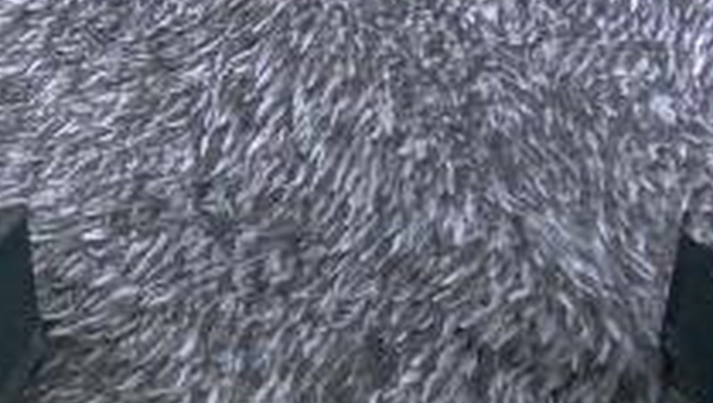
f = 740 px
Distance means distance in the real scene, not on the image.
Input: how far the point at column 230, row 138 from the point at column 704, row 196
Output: The point at column 230, row 138 and the point at column 704, row 196 sit about 2.6in from each other.
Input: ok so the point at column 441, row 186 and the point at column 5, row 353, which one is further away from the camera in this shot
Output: Looking at the point at column 441, row 186 and the point at column 5, row 353, the one further back is the point at column 441, row 186.
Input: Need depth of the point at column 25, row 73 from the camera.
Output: The camera depth at the point at column 25, row 73 is 4.5in.
